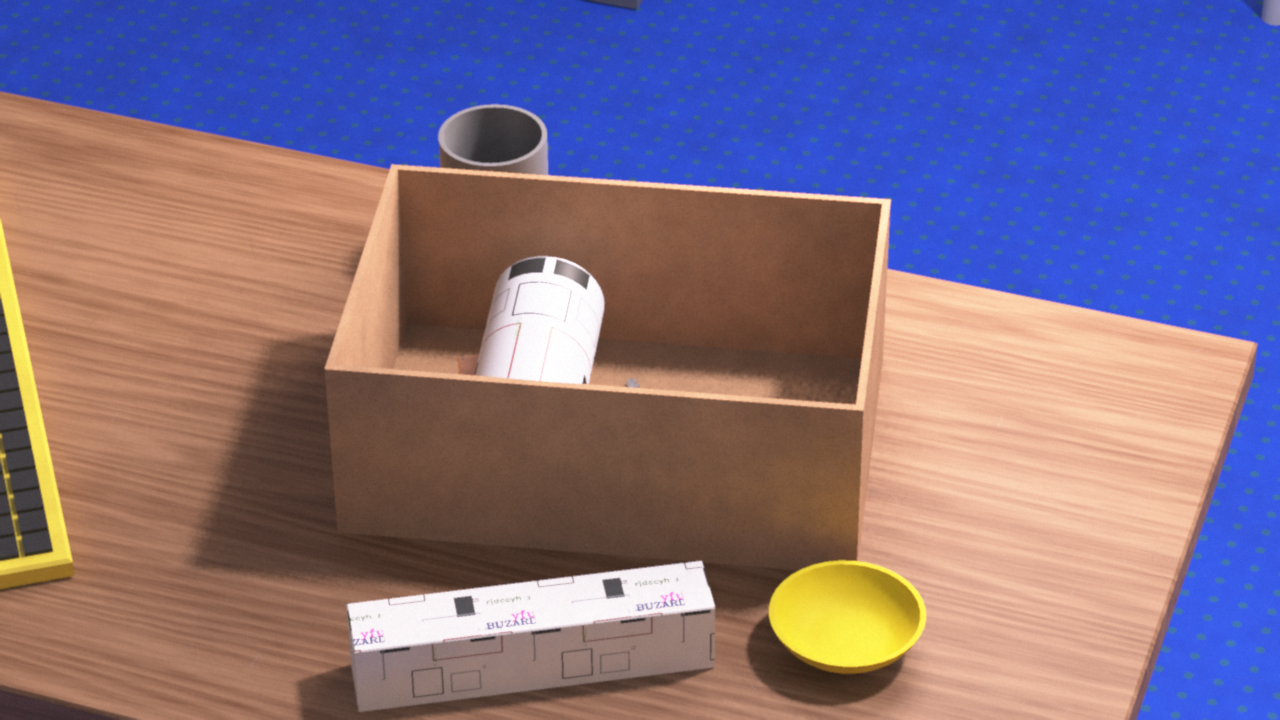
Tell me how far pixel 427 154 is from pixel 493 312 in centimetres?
149.8

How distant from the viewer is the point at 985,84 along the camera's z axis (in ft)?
11.83

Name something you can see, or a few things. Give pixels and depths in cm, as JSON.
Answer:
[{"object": "bowl", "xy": [847, 616], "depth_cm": 192.9}]

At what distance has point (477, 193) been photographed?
207.6 cm

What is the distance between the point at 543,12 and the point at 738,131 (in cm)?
30.7

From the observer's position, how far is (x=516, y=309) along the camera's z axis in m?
2.01

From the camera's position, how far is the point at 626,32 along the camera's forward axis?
3688 mm

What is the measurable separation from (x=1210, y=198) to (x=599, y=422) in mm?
1645

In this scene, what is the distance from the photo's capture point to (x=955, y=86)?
11.818 feet

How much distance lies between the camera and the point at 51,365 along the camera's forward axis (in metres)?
2.12

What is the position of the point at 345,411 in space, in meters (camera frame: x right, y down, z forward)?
(-0.165, 0.029, 1.938)

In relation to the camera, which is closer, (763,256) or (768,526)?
(768,526)

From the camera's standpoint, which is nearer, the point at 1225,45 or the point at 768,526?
the point at 768,526

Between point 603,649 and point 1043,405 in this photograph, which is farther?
point 1043,405

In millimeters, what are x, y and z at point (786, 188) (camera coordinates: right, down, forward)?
(147, -172, 3459)

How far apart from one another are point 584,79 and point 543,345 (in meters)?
1.66

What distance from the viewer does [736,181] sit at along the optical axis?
3.47m

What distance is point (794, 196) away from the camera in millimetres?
2048
